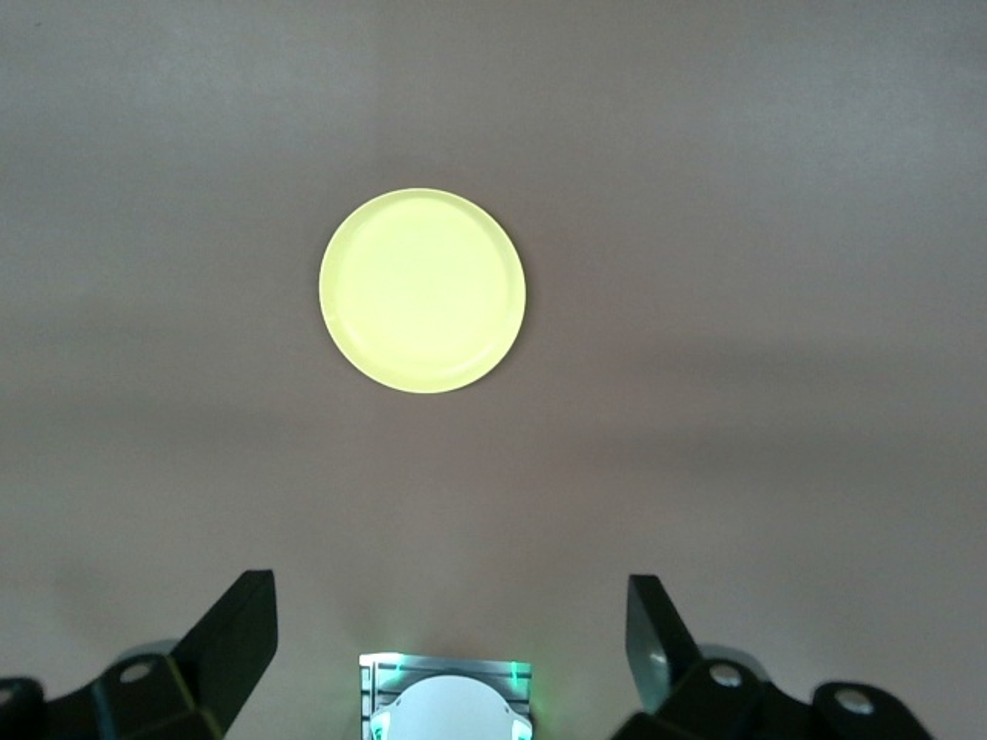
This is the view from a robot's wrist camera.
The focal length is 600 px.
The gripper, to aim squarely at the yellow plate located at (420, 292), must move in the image up.
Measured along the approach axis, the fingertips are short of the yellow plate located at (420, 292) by 399 mm.
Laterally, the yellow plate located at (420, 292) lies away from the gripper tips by 56 mm left.
